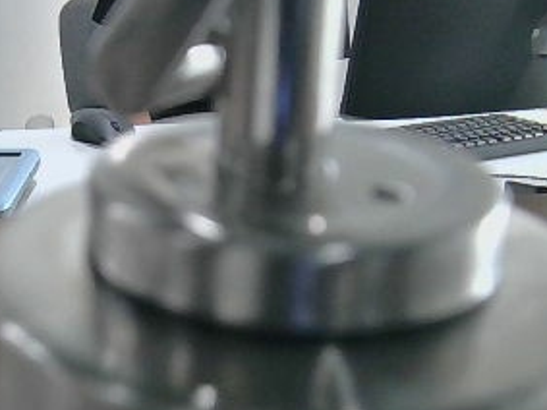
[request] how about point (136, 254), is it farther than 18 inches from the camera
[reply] No
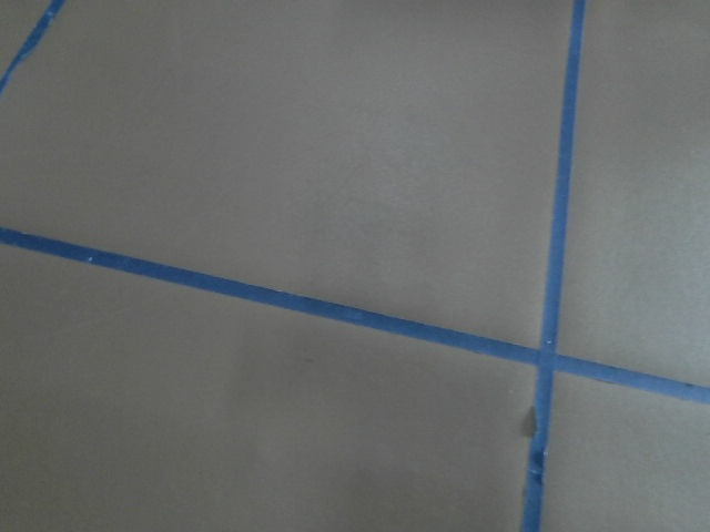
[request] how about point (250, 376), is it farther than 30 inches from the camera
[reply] No
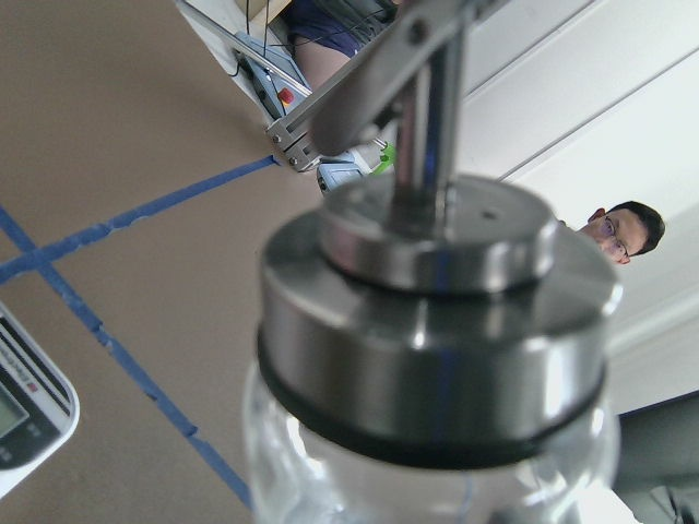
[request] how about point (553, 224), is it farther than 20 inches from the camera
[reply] No
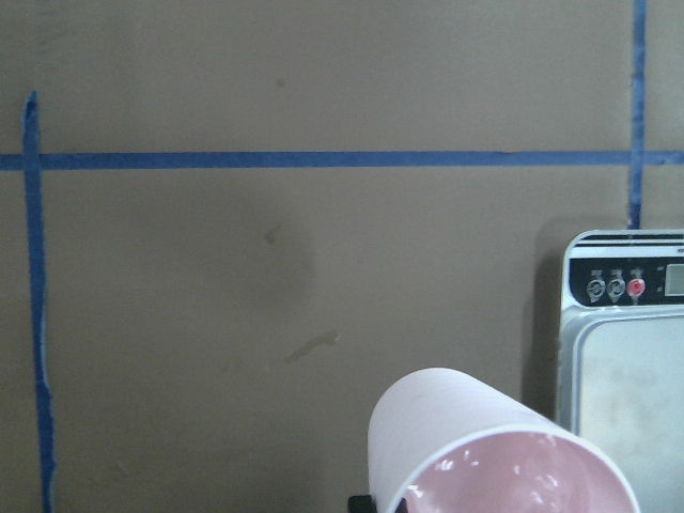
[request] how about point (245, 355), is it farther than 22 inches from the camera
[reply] No
